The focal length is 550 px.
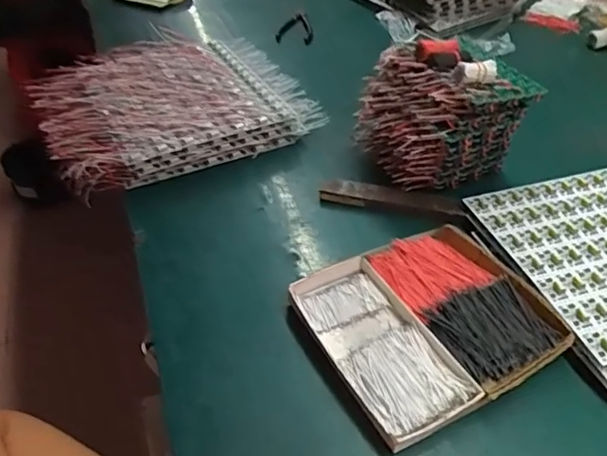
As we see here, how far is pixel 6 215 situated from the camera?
5.732 feet

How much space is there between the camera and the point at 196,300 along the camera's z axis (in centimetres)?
55.0

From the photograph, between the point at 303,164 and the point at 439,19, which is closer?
the point at 303,164

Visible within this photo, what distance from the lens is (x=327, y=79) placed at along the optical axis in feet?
3.729

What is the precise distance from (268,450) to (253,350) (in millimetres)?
100

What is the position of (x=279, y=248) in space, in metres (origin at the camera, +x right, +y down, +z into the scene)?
(-0.027, 0.023, 0.617)

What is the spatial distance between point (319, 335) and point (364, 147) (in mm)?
315

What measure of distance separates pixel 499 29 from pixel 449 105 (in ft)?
1.939

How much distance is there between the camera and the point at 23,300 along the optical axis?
146.0 cm

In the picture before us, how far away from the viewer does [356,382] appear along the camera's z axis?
1.535ft

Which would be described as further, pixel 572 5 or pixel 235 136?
pixel 572 5

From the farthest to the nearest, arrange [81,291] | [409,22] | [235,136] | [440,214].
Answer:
[81,291]
[409,22]
[235,136]
[440,214]

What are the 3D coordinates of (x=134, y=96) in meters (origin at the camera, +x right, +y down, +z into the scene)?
(-0.237, -0.184, 0.767)

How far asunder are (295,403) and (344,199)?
279 millimetres

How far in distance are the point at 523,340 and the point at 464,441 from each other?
0.112 meters

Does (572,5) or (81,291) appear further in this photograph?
(81,291)

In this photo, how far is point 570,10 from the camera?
105.7cm

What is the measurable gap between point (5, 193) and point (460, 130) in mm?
1596

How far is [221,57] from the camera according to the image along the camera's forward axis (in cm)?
88.5

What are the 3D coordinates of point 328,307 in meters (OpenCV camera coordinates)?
(0.025, 0.078, 0.542)

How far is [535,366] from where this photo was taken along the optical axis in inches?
18.85

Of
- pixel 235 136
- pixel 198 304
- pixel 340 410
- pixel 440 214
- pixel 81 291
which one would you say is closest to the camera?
pixel 340 410

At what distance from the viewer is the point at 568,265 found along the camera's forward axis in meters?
0.551
